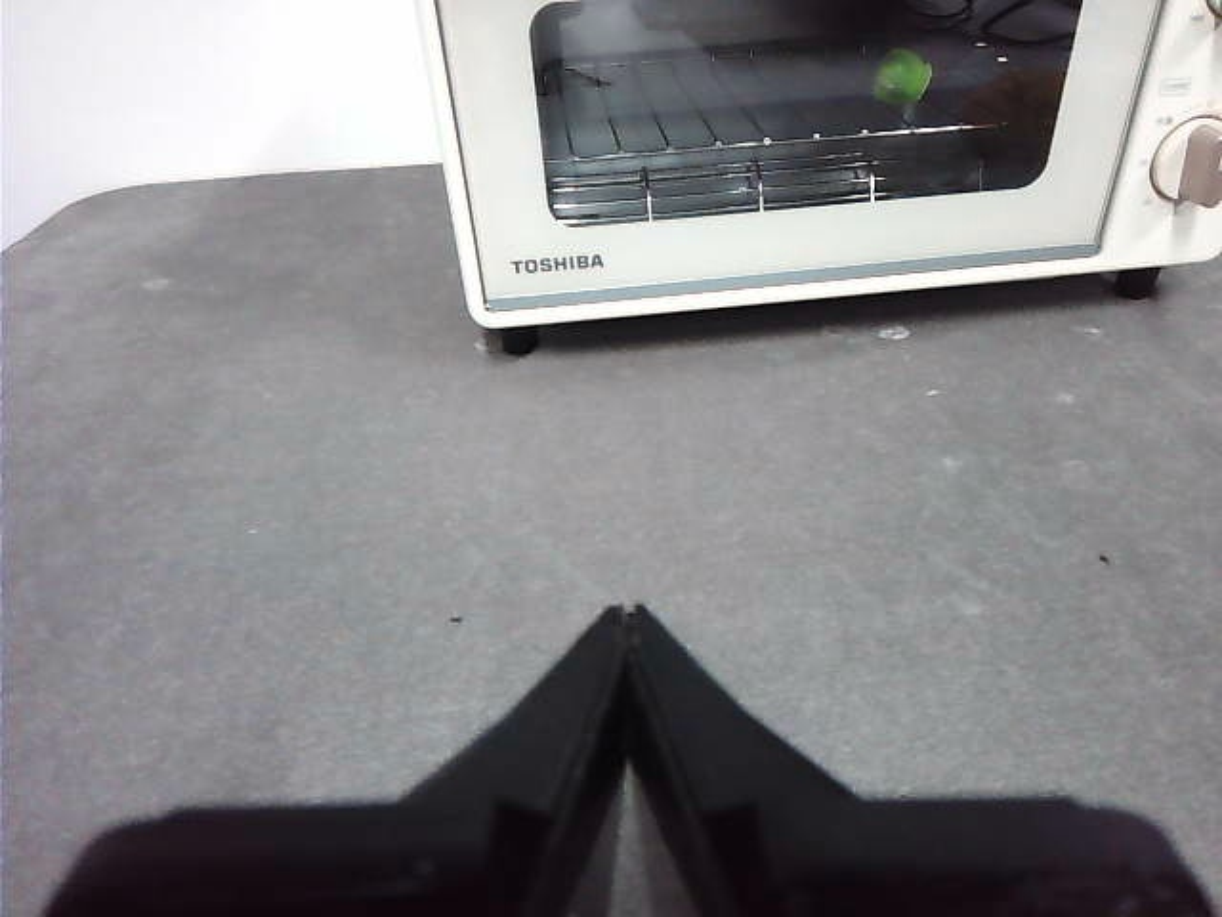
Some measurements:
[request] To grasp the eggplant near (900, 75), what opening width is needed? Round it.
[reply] Looks like 2 cm.
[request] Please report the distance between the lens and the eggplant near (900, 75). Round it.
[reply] Estimated at 36 cm.
